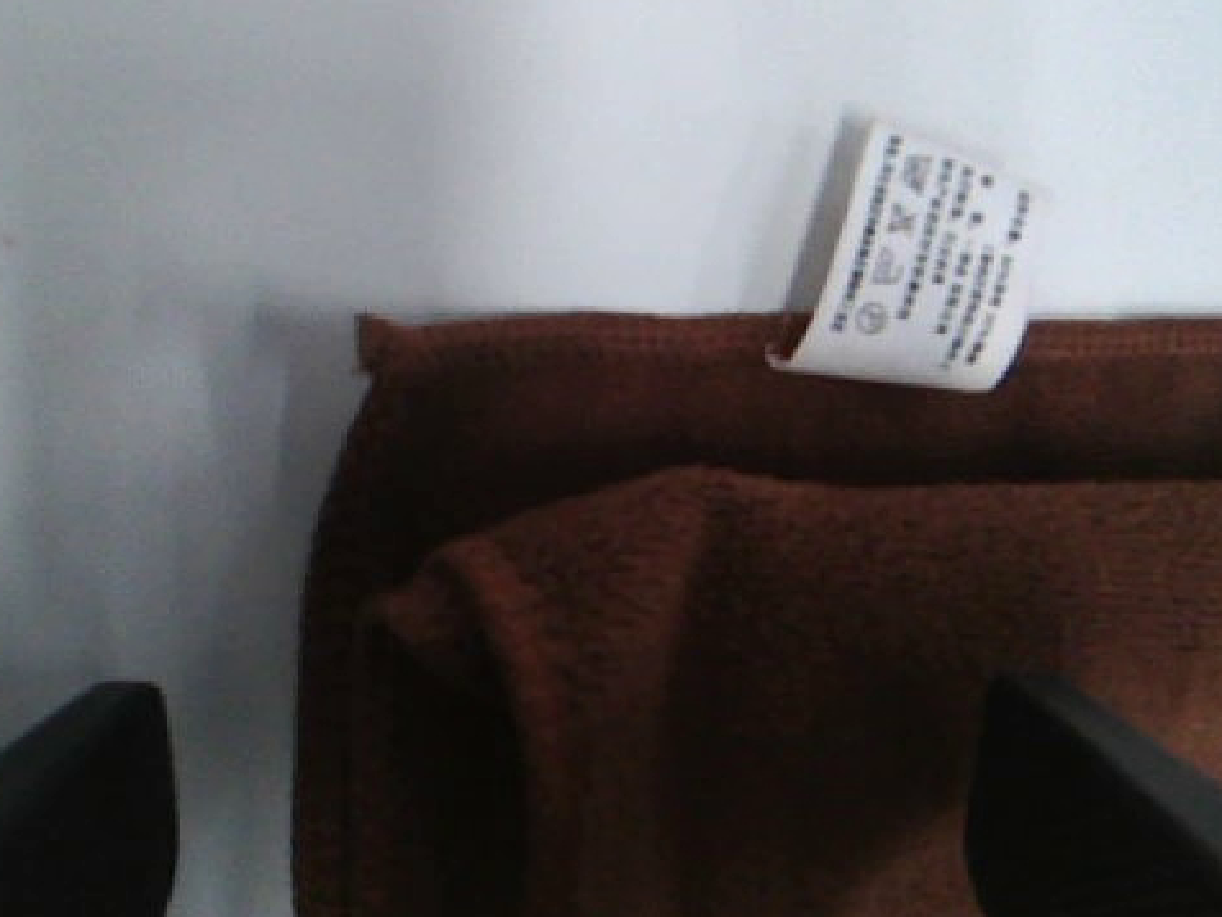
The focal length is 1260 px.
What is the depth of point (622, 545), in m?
0.12
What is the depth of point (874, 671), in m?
0.13
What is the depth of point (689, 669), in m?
0.12
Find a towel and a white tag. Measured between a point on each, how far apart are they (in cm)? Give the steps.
Towel: at (835, 725), depth ~ 12.6 cm
White tag: at (912, 260), depth ~ 16.2 cm
Offset in the image plane ~ 5.4 cm
Depth offset = 16.2 - 12.6 = 3.6 cm
Straight-line distance = sqrt(offset in the image plane**2 + depth offset**2) = sqrt(5.4**2 + 3.6**2) = 6.5 cm
